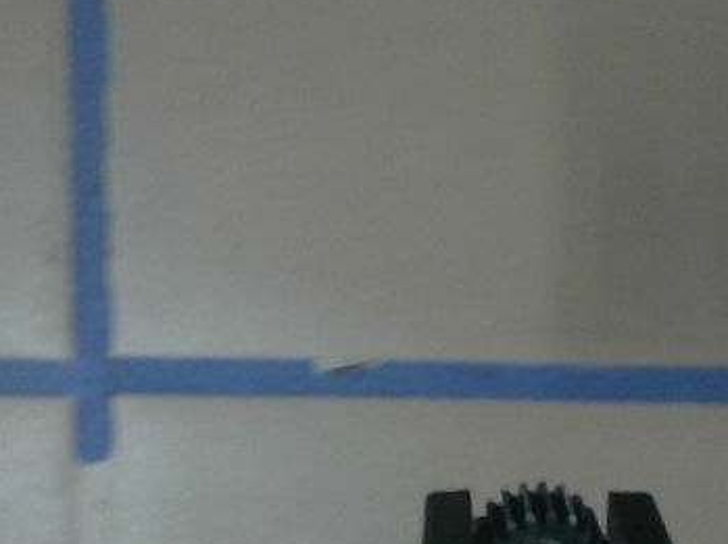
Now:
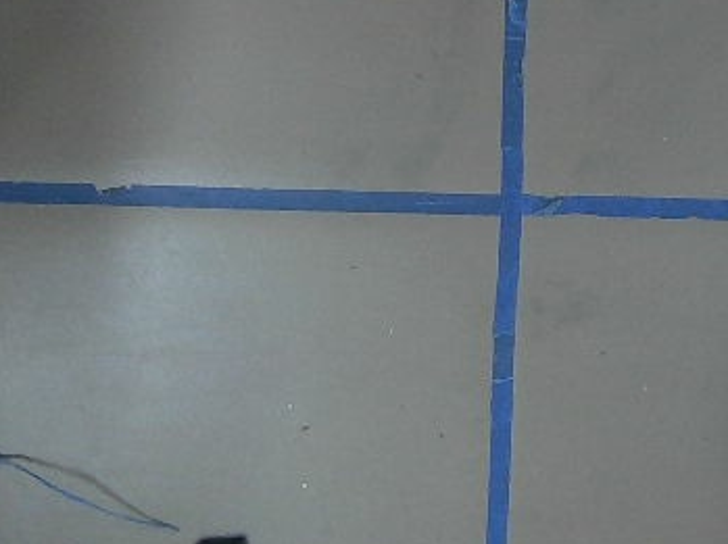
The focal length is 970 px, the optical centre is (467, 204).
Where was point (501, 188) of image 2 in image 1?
out of view
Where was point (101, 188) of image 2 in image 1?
[316, 367]
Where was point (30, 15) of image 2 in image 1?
[198, 56]
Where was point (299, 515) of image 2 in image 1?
out of view
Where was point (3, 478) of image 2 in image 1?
out of view
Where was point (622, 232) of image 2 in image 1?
out of view
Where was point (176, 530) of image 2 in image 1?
out of view
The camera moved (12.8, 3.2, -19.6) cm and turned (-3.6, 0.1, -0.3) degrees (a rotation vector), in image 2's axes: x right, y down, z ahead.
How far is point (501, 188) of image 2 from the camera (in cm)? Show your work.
Match in image 1: out of view, so can't triangulate
Depth by eye ~ 44.9 cm
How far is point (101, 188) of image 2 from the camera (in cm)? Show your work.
Match in image 1: (316, 367)
Lens distortion: small
With the camera's turn undone = (316, 367) rotated by (3.6, -0.1, 0.3) degrees = (315, 304)
Disparity in x = 315 - 101 = 214 px
Pixels from centre = 315 - 467 = -152 px
Depth = (focal length * move right - pixels from centre * move ahead) / disparity = (970 * 12.8 - (-152) * (-19.6)) / 214 = (12416 - 2979.2) / 214 = 9436.8 / 214 = 44.1 cm
